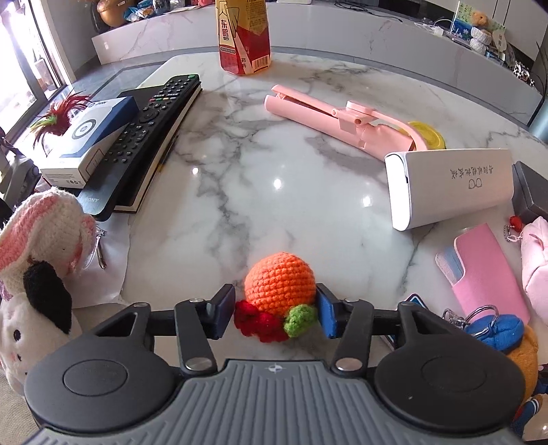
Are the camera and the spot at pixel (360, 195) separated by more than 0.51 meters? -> No
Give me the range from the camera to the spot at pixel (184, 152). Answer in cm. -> It's roughly 23.9 centimeters from the lens.
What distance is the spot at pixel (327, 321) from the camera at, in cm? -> Maybe 11.2 centimeters.
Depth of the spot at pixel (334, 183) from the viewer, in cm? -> Around 21.4 centimeters.
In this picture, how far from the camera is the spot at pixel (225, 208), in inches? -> 8.0 inches or so.
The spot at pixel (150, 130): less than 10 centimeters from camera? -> No
